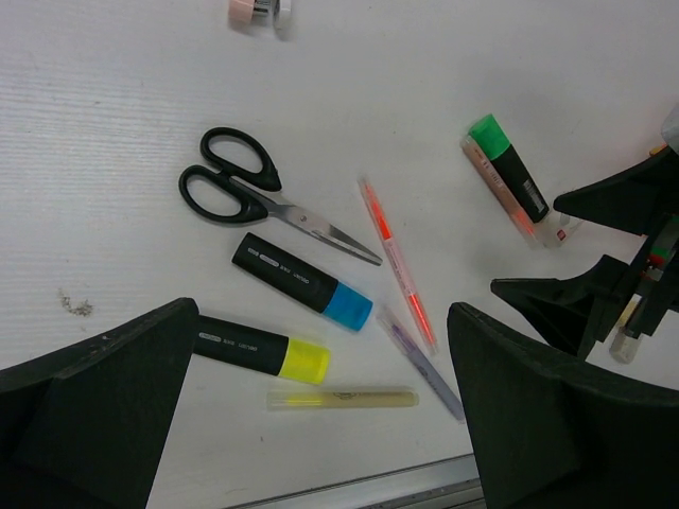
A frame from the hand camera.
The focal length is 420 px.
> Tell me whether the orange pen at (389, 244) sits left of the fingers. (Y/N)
N.
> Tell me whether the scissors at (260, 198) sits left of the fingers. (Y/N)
Y.
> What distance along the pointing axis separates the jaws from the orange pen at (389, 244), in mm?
Roughly 133 millimetres.
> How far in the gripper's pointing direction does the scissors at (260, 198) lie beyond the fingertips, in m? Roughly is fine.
Roughly 0.13 metres.
